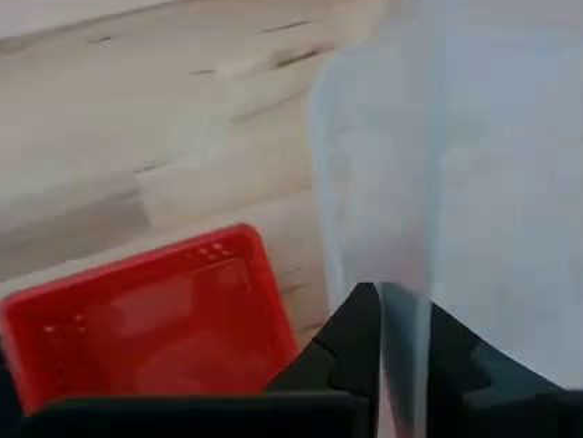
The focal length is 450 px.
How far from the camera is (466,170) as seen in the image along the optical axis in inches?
11.38

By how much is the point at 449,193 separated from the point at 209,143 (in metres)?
0.155

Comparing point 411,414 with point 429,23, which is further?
point 429,23

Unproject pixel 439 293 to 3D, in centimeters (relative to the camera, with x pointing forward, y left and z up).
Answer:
(28.4, -9.6, -4.8)

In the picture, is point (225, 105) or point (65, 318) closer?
point (65, 318)

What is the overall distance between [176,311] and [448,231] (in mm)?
174

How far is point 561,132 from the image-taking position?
294 millimetres

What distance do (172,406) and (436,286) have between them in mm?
270

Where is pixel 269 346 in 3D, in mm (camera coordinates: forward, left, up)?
(266, 12, -74)

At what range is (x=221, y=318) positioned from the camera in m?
0.268

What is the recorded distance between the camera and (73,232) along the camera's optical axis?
0.274 m

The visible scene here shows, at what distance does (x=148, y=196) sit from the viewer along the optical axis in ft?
0.910

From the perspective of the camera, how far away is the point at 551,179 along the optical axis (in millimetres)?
292

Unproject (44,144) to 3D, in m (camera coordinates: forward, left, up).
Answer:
(0.275, 0.141, 0.042)

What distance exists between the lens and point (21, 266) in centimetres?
27.2

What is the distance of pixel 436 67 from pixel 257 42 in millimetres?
116

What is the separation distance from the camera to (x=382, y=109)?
28.6cm

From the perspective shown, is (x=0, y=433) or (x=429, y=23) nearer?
(x=0, y=433)

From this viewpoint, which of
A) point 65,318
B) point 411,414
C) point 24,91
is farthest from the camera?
point 24,91

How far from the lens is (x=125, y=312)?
0.872ft

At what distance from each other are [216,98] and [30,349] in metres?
0.164

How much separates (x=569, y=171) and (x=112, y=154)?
296 mm

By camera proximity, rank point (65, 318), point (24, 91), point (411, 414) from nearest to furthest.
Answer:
point (411, 414)
point (65, 318)
point (24, 91)
